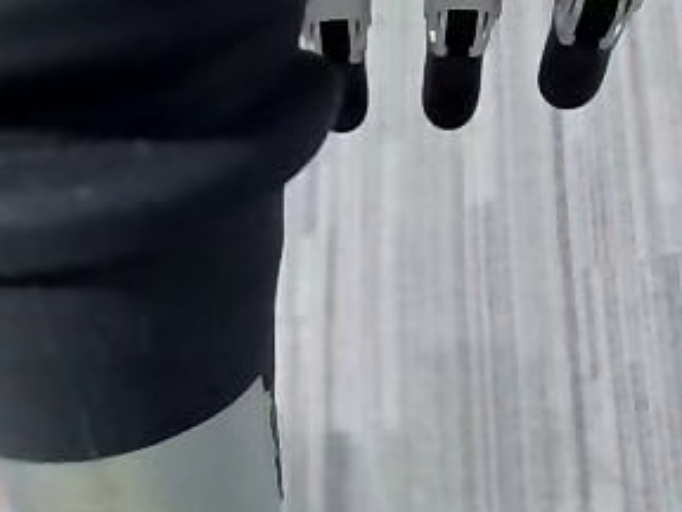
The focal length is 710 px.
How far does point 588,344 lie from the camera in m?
0.607

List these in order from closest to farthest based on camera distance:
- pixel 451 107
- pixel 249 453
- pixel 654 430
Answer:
1. pixel 249 453
2. pixel 451 107
3. pixel 654 430

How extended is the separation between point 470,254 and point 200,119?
2.183 ft

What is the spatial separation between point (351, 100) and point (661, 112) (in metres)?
0.529

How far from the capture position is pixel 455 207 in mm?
730

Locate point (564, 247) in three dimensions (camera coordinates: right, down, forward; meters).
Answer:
(0.203, -0.008, 0.642)

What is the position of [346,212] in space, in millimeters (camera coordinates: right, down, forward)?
(8, -51, 825)

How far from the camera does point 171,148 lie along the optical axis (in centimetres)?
5.4

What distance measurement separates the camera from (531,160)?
26.91 inches

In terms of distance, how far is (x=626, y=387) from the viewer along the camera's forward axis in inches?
22.71

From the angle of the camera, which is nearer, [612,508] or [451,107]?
[451,107]

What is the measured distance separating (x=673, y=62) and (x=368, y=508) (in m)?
0.502

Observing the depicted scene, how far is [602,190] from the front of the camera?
2.068 feet

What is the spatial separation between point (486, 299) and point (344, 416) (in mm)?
203

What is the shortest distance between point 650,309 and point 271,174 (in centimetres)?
58.1

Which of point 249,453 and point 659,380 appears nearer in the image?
point 249,453

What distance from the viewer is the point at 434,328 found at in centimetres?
71.2

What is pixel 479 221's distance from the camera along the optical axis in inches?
27.89

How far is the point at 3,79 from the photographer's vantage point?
48 millimetres

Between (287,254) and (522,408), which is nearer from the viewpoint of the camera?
(522,408)

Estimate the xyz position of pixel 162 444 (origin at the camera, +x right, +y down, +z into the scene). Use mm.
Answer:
(-15, 16, 61)

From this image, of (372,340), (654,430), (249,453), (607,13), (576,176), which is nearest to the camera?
(249,453)

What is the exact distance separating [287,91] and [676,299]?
1.897 ft
